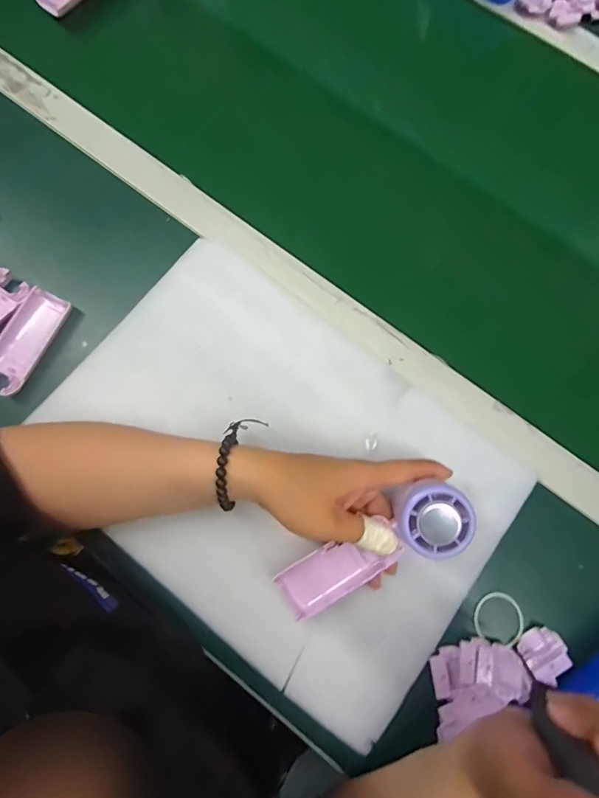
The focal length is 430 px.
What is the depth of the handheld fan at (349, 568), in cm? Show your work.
Opposite edges: (277, 586), (472, 504)
Physical size ≈ 17.3 cm
Apparent size = √((472 − 277)² + (586 − 504)²) = 212 px
Depth = focal length × physical size / apparent size = 430 × 17.3 / 212 = 35.1 cm
